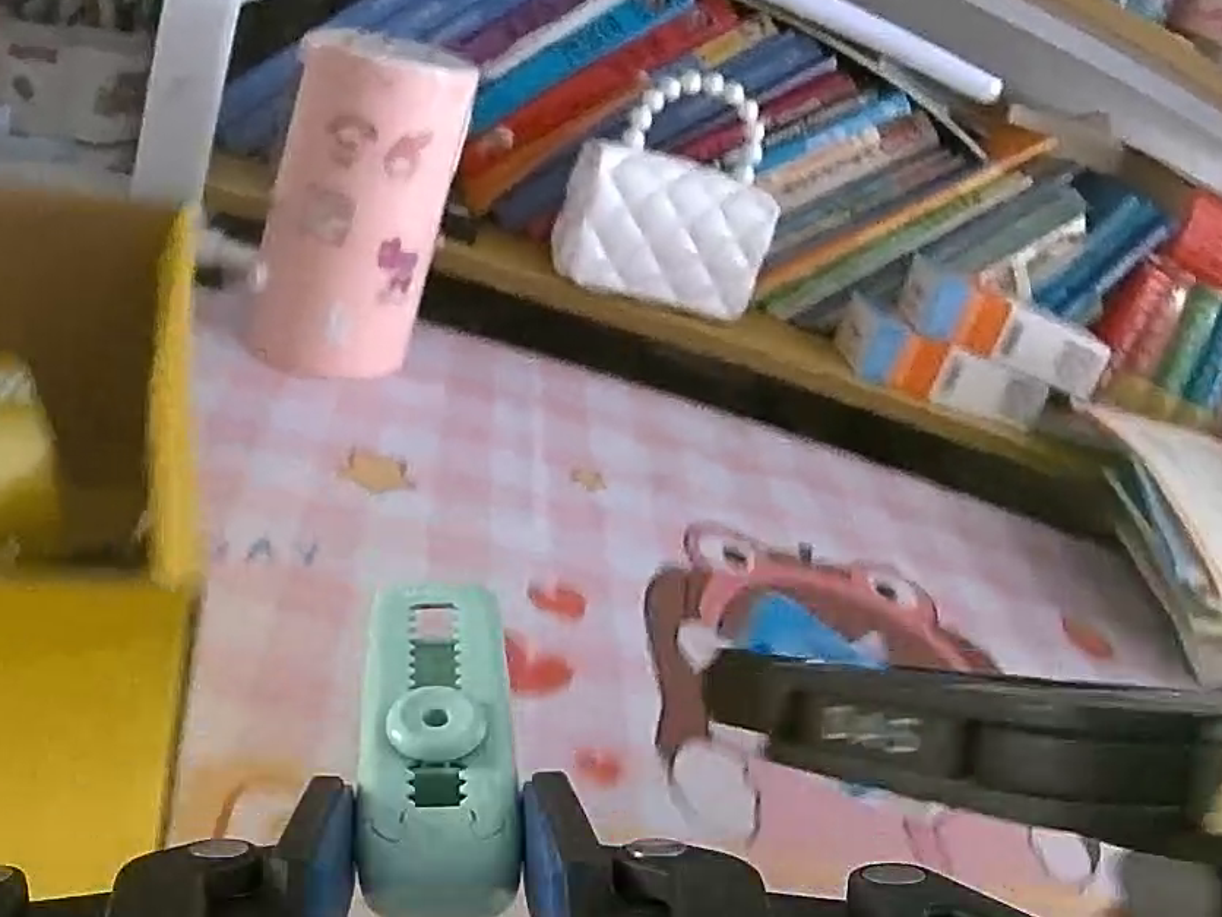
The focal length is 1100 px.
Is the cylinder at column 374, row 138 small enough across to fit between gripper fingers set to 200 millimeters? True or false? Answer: True
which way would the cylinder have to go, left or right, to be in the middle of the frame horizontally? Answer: right
